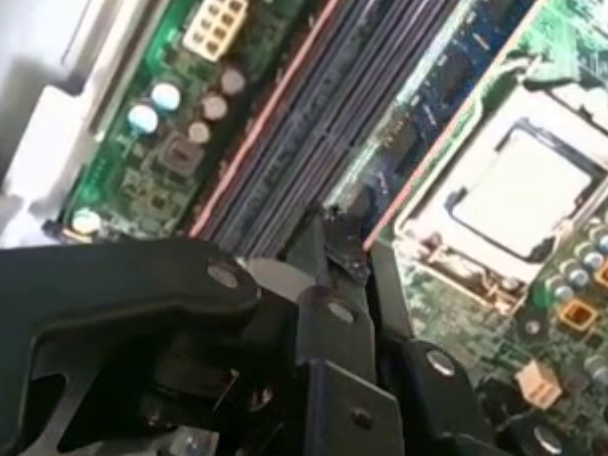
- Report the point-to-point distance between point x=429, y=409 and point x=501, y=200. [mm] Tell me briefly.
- Around 148 mm, point to point.
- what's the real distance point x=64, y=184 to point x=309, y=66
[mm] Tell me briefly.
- I'd say 91 mm.
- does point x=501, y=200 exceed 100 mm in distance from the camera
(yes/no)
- Yes.
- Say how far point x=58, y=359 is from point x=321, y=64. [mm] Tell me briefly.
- I'd say 153 mm.
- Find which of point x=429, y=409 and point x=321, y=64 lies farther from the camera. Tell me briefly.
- That's point x=321, y=64.
